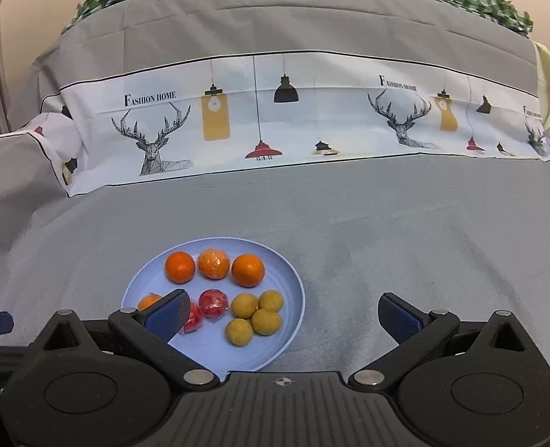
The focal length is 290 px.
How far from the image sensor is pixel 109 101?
557 millimetres

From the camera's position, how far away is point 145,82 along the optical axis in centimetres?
57.2

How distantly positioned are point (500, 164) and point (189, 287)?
2.636 ft

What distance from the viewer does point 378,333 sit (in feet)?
0.846

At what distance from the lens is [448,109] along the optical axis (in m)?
0.650

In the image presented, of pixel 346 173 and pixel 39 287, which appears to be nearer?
pixel 39 287

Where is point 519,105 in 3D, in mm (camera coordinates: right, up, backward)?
(817, 401, -649)

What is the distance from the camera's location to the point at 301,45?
57.5 centimetres

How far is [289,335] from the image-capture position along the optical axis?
9.87 inches

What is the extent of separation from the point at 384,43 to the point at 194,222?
61.5cm

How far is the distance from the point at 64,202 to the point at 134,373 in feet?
1.964

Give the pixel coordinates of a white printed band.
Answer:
(287, 121)

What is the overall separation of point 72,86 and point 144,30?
8.59 inches

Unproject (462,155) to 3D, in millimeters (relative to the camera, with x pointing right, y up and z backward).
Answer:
(487, 180, -627)

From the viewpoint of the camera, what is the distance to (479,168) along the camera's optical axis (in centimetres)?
57.0

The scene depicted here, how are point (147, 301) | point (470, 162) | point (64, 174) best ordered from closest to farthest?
point (147, 301), point (64, 174), point (470, 162)

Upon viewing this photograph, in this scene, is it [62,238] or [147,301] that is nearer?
[147,301]

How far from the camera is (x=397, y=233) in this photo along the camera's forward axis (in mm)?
386
